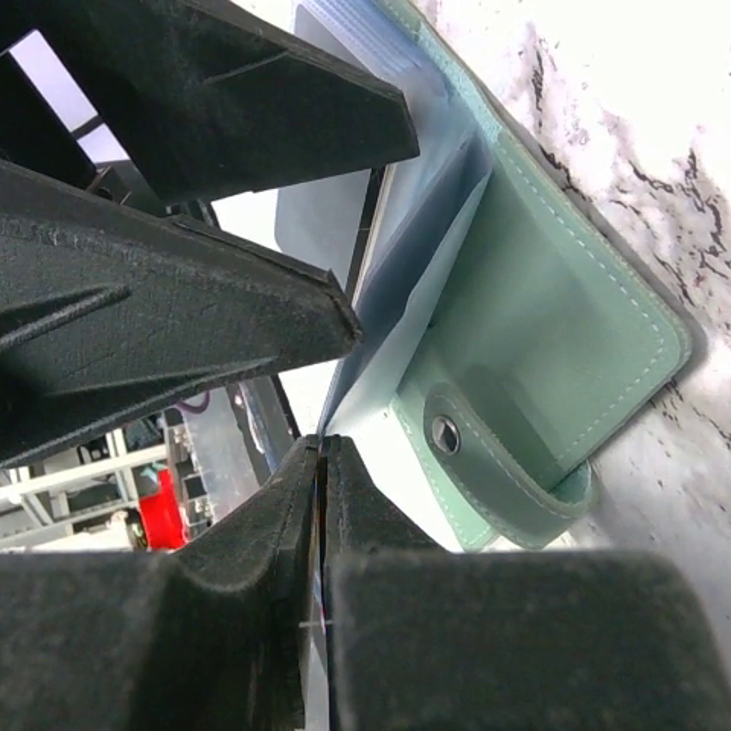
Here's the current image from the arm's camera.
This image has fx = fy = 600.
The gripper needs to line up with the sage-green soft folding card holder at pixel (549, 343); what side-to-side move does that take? Right: 47 millimeters.
